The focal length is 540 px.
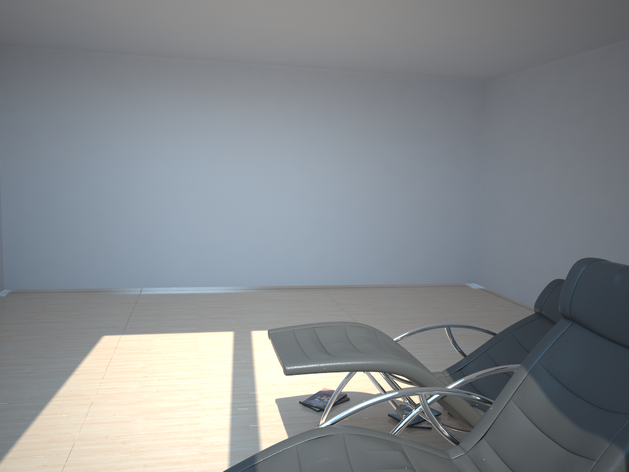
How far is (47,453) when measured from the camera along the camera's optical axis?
119 inches

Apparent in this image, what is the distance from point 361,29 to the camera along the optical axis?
514 cm

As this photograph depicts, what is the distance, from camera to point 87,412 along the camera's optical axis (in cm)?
353

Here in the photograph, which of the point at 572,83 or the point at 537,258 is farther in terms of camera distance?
the point at 537,258

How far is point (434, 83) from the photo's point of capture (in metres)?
7.51

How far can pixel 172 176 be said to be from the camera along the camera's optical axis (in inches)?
272

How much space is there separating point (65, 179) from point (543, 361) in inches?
238

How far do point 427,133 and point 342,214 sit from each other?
1643 millimetres

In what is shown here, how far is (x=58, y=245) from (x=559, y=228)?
5966mm

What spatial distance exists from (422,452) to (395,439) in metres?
0.12

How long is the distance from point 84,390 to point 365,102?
16.7 feet

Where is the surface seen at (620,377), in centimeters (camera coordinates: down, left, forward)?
(52, -113, 202)

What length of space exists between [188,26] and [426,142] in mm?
3717

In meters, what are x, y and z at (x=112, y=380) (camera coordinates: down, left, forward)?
(1.08, 1.51, 4.06)

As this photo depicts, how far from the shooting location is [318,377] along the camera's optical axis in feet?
13.9

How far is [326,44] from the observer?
578 cm

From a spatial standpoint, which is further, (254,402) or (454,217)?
(454,217)

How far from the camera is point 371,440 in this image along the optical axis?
219 cm

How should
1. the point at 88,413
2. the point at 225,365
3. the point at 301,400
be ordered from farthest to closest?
1. the point at 225,365
2. the point at 301,400
3. the point at 88,413

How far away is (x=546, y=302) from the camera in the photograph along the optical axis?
3.44 m

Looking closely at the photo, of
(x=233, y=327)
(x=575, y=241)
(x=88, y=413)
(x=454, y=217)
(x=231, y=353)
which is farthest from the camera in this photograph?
(x=454, y=217)

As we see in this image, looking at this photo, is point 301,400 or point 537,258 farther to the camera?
point 537,258

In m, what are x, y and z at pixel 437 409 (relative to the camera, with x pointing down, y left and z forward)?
(1.19, -0.85, 3.75)
